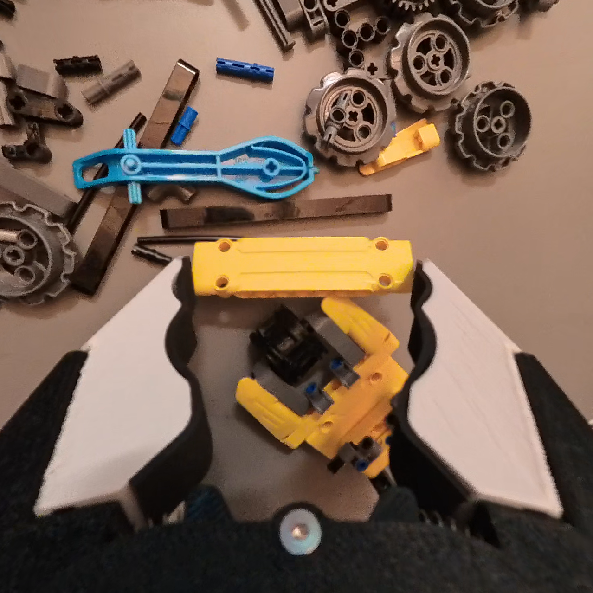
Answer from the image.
Q1. Could you estimate how far the spot at (238, 118) is from the camera?
A1. 6.4 in

Q2. Please tell me the depth of the spot at (407, 198) as seen from the camera.
A2. 7.1 in

Q3. How long would a straight line from the spot at (238, 118) to the spot at (407, 198) be?
A3. 3.4 in

Q4. camera to the spot at (254, 101) distance pls
A4. 6.4 in

Q5. The spot at (435, 372) nearer to the lens than the spot at (372, 156)? Write 1 for yes and 0 for no.
A5. 1

